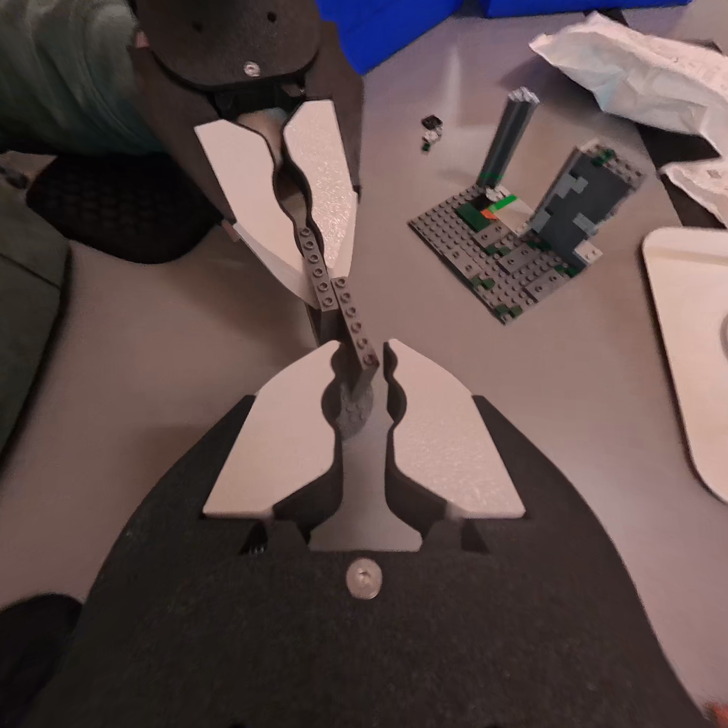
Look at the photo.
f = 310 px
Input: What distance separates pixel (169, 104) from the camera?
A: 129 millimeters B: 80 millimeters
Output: A
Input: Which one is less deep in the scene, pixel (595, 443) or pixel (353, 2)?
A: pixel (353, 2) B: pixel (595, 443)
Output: B
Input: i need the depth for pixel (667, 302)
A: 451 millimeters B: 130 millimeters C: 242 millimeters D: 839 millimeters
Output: C
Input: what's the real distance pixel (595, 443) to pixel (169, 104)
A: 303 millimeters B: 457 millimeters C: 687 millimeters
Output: A
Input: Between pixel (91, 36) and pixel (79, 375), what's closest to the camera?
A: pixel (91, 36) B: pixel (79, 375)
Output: A
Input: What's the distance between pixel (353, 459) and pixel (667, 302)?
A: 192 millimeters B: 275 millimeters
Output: B
